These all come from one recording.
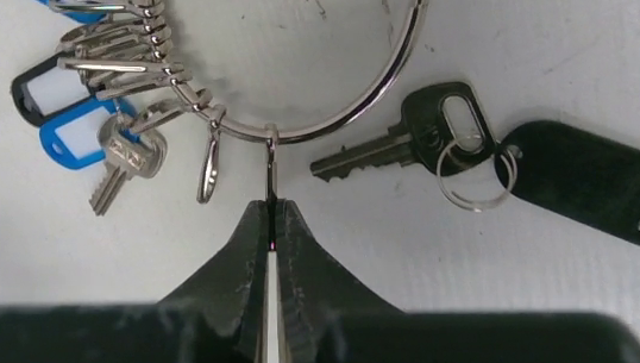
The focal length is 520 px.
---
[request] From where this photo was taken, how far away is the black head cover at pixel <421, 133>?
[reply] 13.8 cm
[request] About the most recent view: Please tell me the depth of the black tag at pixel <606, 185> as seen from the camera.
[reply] 12.5 cm
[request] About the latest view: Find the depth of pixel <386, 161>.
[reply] 14.5 cm
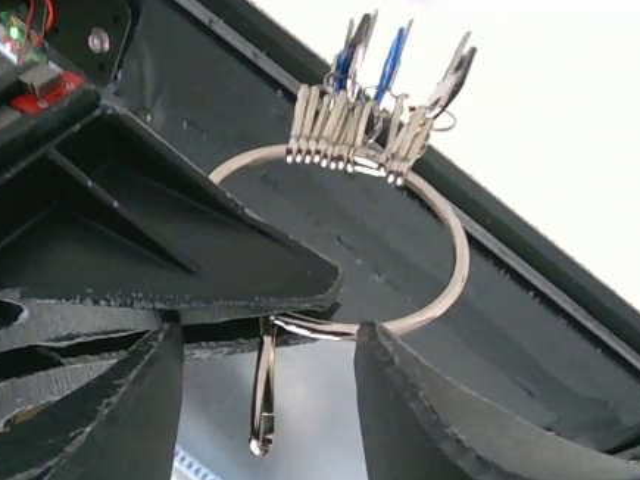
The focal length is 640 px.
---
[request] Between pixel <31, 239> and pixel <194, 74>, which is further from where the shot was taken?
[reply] Pixel <194, 74>
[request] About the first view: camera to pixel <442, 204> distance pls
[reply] 14.6 cm
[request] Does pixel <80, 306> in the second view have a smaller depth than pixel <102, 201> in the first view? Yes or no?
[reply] Yes
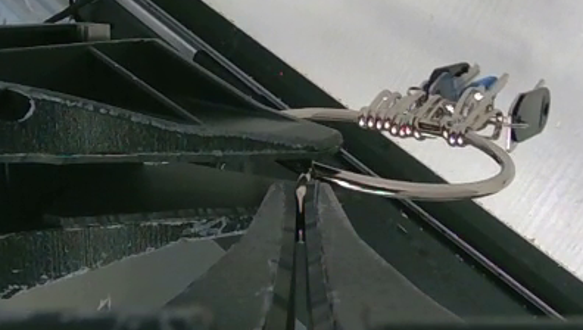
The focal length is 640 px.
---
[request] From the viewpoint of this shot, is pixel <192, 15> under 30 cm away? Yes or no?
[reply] No
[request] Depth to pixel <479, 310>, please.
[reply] 41.4 cm
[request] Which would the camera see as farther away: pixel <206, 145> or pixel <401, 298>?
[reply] Pixel <206, 145>
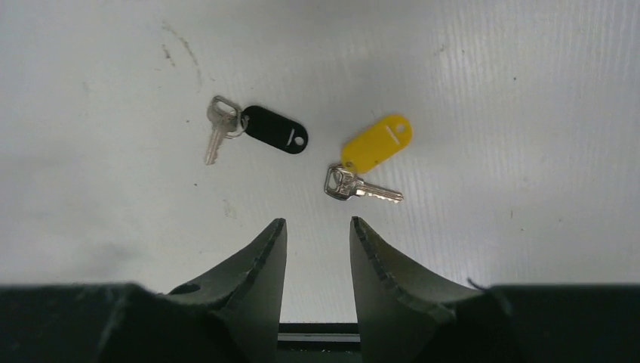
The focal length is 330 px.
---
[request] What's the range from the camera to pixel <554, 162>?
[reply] 18.8 cm
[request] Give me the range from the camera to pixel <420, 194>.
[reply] 21.5 cm
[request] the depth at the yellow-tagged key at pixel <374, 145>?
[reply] 20.5 cm
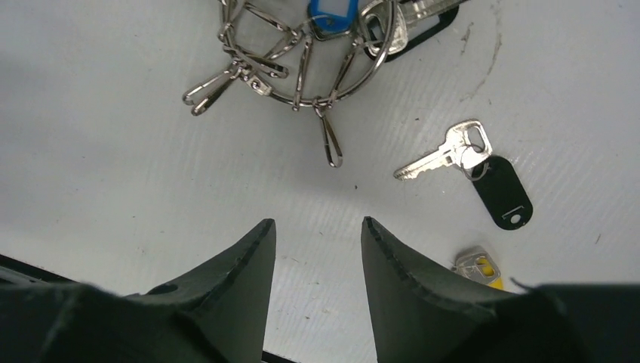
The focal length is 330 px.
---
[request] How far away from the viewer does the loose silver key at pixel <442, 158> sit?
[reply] 17.7 cm
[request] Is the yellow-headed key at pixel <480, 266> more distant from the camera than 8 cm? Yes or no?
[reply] Yes
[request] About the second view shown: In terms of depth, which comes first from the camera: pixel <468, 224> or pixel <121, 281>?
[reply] Pixel <121, 281>
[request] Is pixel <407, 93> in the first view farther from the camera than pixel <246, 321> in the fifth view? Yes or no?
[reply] Yes
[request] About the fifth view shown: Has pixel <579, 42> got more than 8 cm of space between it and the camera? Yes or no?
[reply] Yes
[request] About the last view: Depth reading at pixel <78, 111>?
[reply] 18.0 cm
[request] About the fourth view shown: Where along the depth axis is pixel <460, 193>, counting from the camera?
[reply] 20.8 cm
